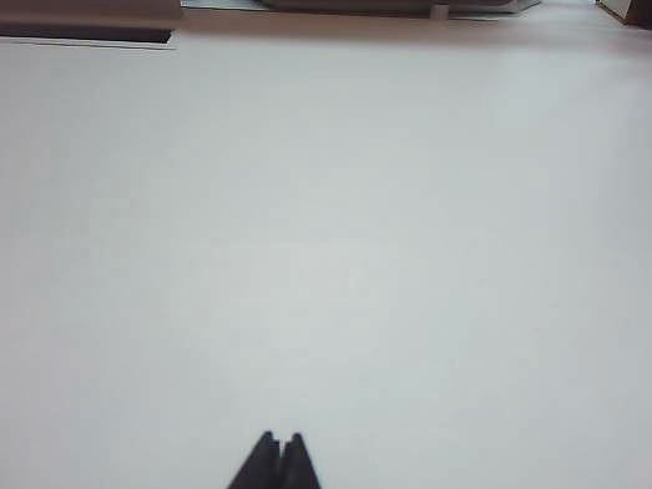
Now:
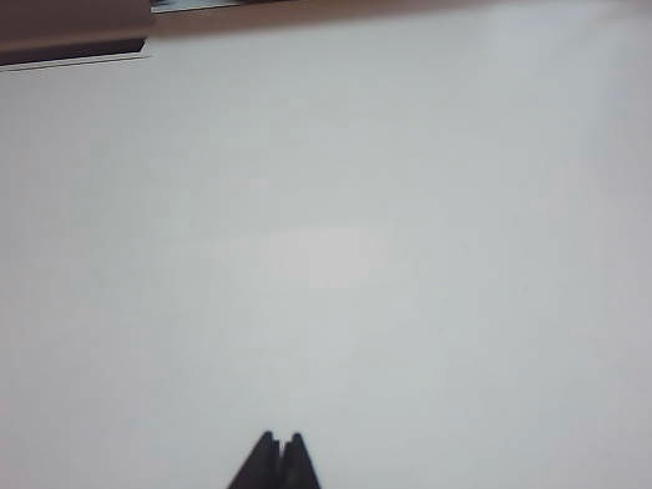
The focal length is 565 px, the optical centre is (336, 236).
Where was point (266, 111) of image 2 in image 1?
[288, 121]
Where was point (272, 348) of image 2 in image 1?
[285, 358]
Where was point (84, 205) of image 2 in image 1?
[101, 190]
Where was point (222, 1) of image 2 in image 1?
[251, 5]
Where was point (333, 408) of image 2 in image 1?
[343, 425]
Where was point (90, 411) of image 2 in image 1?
[100, 399]
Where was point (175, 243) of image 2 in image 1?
[192, 241]
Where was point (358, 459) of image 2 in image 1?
[366, 479]
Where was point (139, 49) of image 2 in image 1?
[164, 40]
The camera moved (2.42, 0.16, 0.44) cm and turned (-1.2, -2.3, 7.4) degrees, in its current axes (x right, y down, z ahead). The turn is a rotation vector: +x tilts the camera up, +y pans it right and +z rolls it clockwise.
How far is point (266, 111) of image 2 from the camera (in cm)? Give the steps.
Match in image 1: (288, 121)
Lens distortion: small
Without the rotation = (288, 121) rotated by (1.2, 2.3, -7.4) degrees = (295, 115)
Disparity in x = 295 − 266 = 29 px
Pixels from centre = 295 − 336 = -41 px
Depth = (focal length × move right − pixels from centre × move ahead) / disparity = (565 × 2.42 − (-41) × 0.44) / 29 = (1367.3 − (-18.04)) / 29 = 1385.34 / 29 = 47.8 cm
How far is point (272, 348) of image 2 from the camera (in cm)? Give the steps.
Match in image 1: (285, 358)
Lens distortion: small
Without the rotation = (285, 358) rotated by (1.2, 2.3, -7.4) degrees = (323, 349)
Disparity in x = 323 − 272 = 51 px
Pixels from centre = 323 − 336 = -13 px
Depth = (focal length × move right − pixels from centre × move ahead) / disparity = (565 × 2.42 − (-13) × 0.44) / 51 = (1367.3 − (-5.72)) / 51 = 1373.02 / 51 = 26.9 cm
